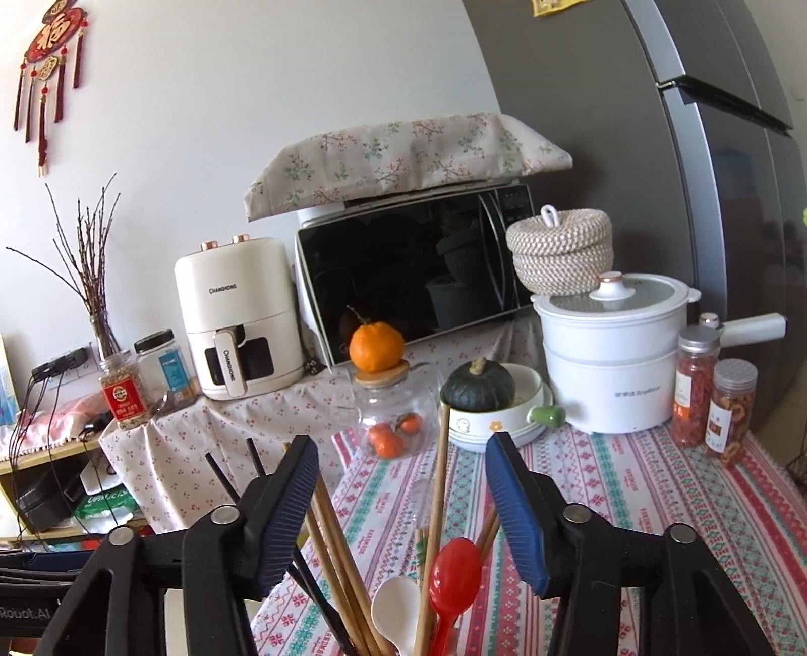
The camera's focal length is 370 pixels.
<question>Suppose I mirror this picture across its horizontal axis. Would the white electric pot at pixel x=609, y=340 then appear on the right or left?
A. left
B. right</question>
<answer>B</answer>
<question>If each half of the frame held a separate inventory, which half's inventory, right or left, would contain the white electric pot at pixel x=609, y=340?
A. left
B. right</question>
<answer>B</answer>
